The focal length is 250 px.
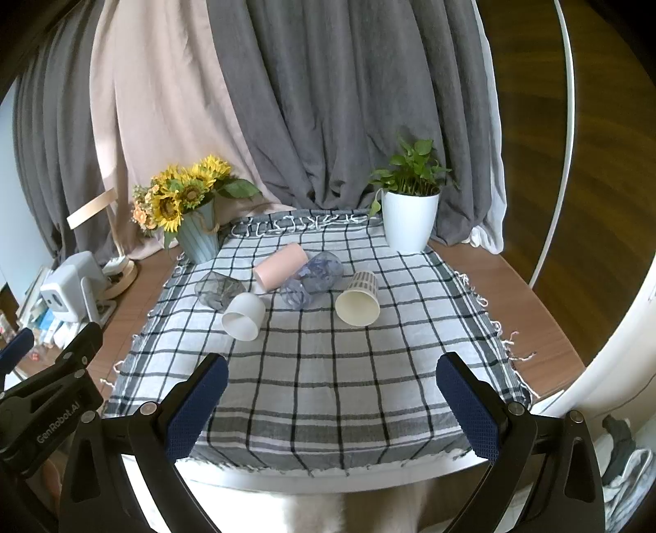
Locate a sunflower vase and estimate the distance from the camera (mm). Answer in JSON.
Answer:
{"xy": [199, 235], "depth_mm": 588}

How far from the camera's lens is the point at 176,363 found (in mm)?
378

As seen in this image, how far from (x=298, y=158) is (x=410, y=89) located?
34.7 cm

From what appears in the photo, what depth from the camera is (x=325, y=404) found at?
1.047 ft

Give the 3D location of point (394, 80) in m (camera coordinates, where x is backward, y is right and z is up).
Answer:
(-0.456, 0.153, 0.489)

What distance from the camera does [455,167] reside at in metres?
0.520

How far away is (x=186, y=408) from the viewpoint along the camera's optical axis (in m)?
0.067

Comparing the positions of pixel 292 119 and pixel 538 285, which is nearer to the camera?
pixel 538 285

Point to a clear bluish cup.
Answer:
[314, 276]

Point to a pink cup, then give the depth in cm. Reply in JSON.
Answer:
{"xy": [280, 266], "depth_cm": 50.1}

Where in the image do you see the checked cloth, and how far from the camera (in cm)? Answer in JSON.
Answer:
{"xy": [328, 369], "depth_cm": 36.6}

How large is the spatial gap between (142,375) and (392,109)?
2.642 feet

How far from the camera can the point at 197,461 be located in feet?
0.996

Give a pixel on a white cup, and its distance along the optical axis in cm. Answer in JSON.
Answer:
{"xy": [244, 316], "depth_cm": 40.5}

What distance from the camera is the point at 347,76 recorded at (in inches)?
17.63

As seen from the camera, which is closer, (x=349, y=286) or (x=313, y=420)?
(x=313, y=420)

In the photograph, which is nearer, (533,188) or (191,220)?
(533,188)

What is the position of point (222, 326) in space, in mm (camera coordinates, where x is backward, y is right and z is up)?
(-448, -210, -85)

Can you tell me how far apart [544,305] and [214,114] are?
95.4cm

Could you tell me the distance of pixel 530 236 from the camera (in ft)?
1.497

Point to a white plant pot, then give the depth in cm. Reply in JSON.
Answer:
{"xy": [410, 223], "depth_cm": 54.8}

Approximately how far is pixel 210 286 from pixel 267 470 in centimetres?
35.9

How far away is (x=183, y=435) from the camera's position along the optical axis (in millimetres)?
63
